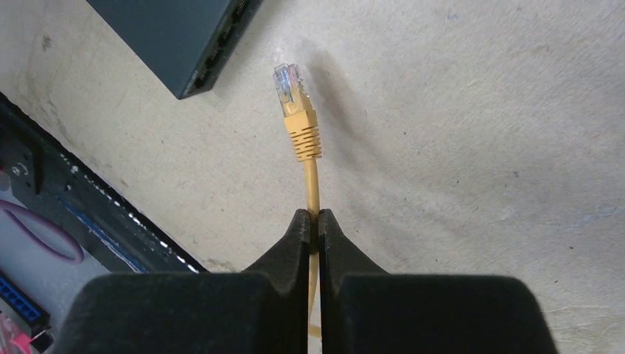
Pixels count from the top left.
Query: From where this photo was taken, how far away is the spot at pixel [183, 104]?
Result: 0.203 meters
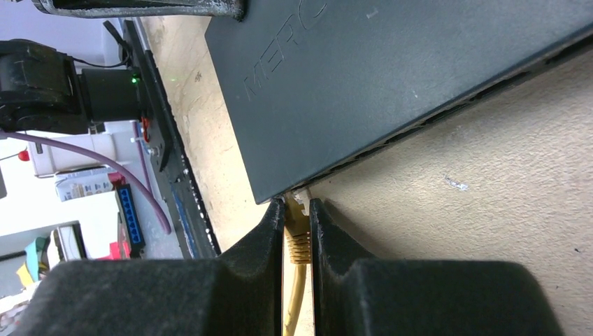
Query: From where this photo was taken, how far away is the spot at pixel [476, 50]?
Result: 0.062 meters
